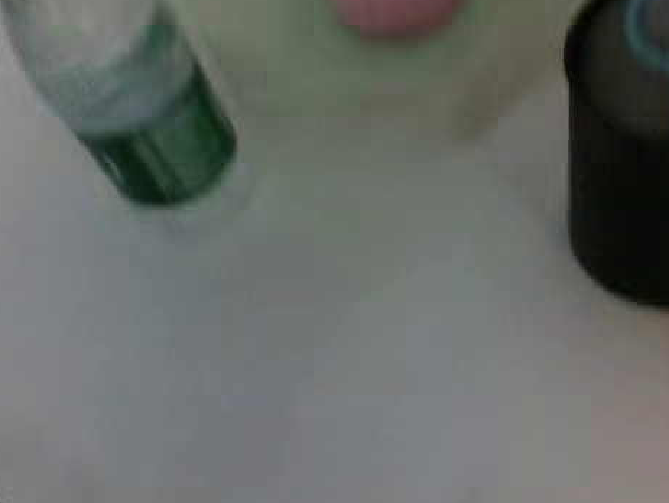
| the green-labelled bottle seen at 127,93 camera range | 326 mm |
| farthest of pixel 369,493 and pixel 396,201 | pixel 396,201 |
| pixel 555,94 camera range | 406 mm |
